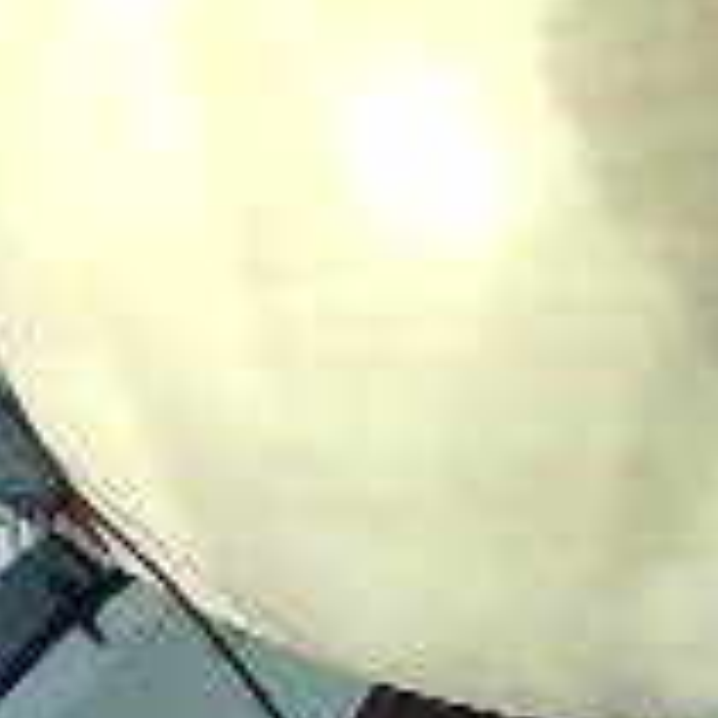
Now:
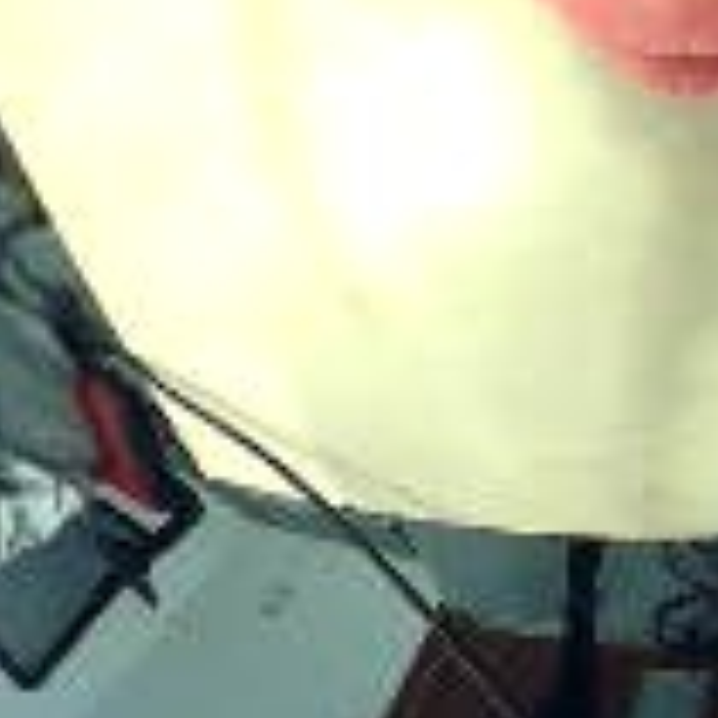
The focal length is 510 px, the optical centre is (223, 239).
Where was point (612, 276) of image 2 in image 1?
[480, 539]
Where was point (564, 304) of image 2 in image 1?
[432, 548]
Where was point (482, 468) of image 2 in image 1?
[362, 640]
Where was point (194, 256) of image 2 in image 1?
[100, 406]
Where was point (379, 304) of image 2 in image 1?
[262, 499]
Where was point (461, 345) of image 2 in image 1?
[337, 551]
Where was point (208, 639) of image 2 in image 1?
[153, 685]
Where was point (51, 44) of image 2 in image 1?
out of view
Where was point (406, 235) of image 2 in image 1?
[284, 455]
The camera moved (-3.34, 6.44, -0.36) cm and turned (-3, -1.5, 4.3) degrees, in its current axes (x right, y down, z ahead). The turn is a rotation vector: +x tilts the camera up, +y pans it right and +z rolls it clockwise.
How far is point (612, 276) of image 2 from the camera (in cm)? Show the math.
Match in image 1: (480, 539)
Lens distortion: too large to triangulate
Estimated depth: about 13.3 cm
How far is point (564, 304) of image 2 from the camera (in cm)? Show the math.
Match in image 1: (432, 548)
Lens distortion: too large to triangulate
Estimated depth: about 14.6 cm
